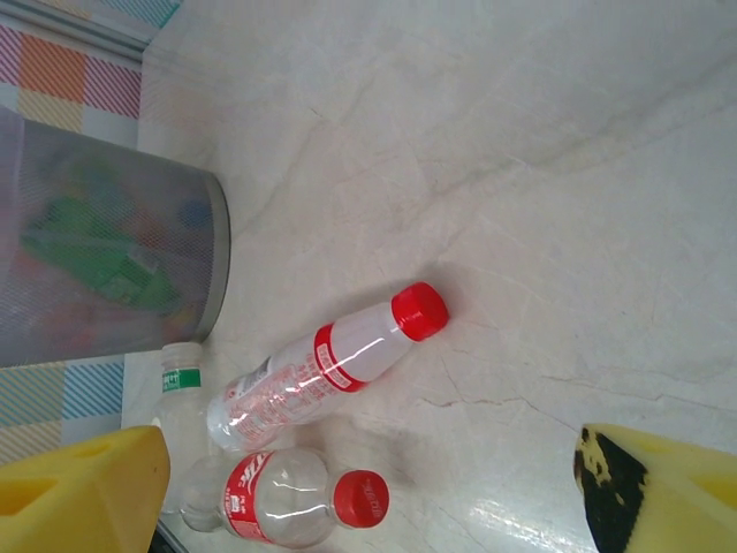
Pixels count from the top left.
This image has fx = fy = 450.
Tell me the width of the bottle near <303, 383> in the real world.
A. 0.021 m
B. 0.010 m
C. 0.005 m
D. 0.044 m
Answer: D
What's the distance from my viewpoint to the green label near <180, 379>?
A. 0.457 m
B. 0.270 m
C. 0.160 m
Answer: A
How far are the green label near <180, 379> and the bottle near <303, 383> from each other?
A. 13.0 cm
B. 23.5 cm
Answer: B
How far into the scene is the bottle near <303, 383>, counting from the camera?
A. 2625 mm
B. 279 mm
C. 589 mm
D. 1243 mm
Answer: B
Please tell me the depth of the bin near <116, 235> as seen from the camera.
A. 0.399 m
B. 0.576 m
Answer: A
